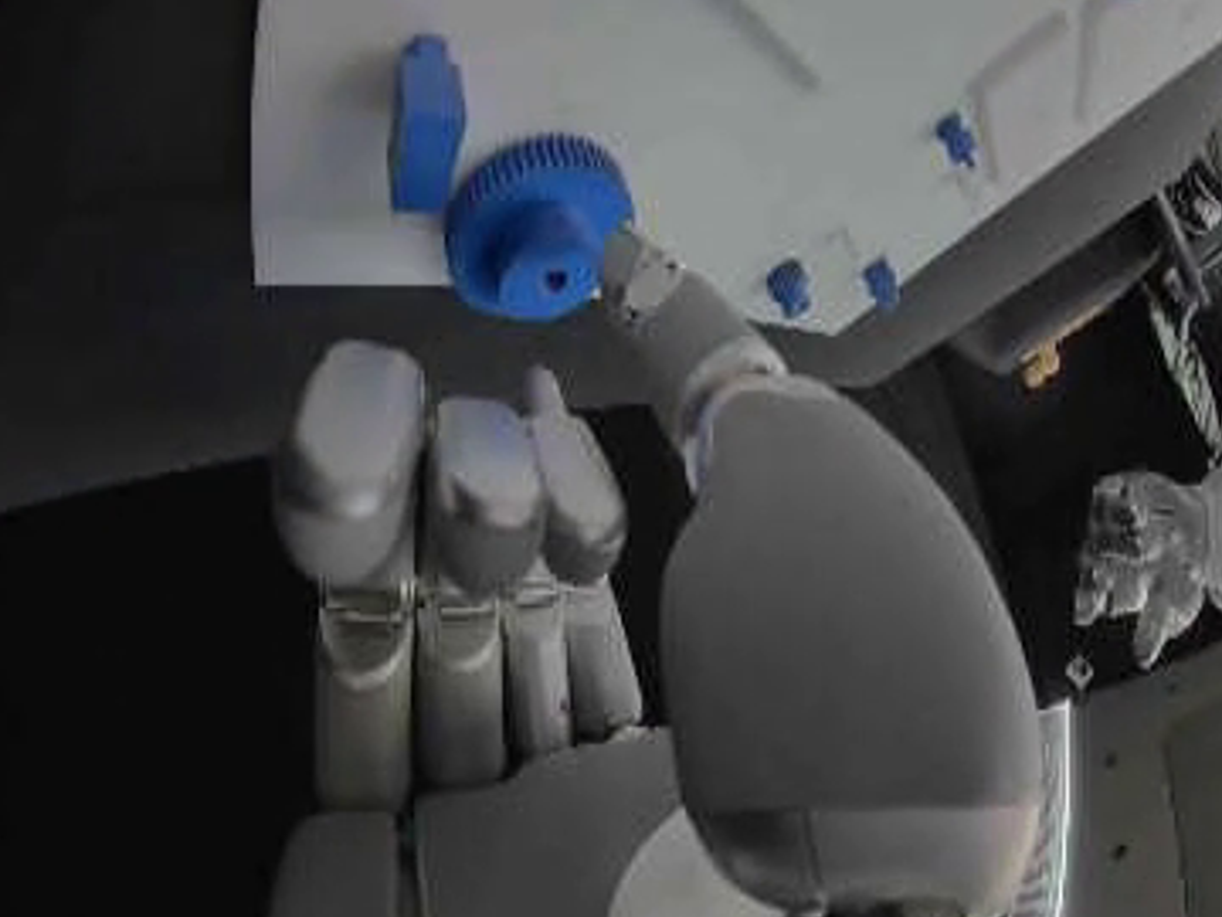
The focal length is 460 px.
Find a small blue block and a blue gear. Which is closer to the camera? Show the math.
Small blue block: at (426, 120), depth ≈ 6.7 cm
Blue gear: at (538, 225), depth ≈ 11.6 cm
Comparison: 6.7 < 11.6
Closer: small blue block
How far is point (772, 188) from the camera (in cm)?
16.4
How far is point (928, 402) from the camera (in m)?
1.961
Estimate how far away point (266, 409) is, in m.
0.152
